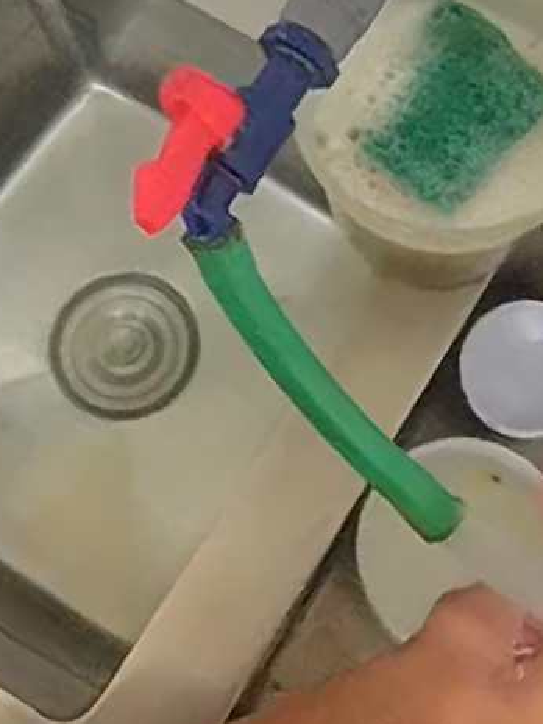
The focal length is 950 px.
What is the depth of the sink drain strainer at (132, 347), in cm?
80.3
